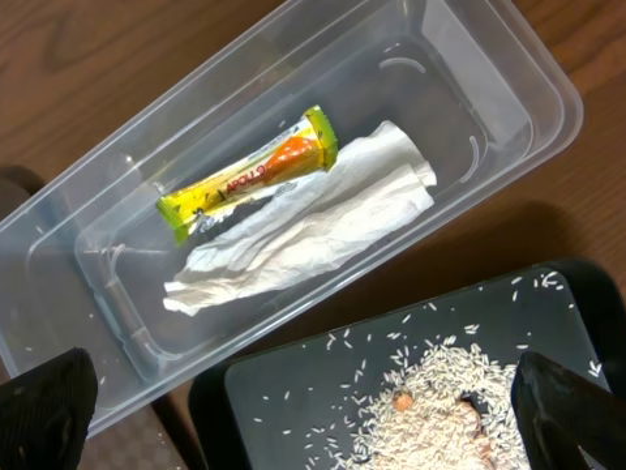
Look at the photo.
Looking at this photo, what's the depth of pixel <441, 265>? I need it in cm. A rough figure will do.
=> 30 centimetres
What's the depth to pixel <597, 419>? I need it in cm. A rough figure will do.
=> 7 centimetres
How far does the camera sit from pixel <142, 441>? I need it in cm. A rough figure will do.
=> 33 centimetres
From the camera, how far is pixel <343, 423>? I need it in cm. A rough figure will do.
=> 30 centimetres
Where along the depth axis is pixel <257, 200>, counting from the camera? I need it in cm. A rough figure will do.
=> 30 centimetres
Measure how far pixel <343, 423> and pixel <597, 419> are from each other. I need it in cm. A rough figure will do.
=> 25 centimetres
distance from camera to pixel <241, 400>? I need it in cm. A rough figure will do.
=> 32 centimetres
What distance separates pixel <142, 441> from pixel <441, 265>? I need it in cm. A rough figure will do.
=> 27 centimetres
